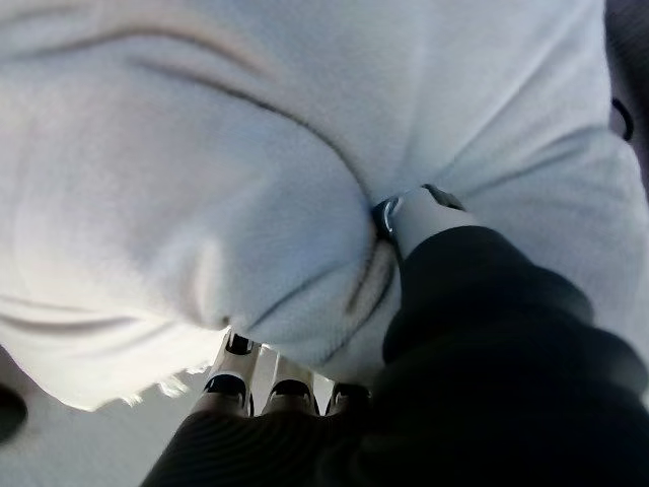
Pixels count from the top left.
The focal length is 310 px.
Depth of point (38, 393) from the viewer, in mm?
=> 318 mm
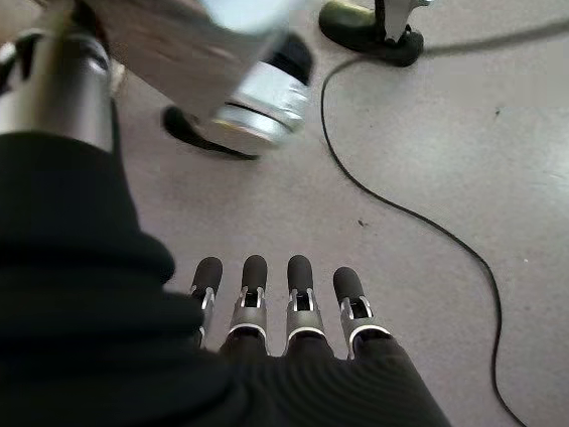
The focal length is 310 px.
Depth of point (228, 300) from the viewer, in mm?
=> 695 mm
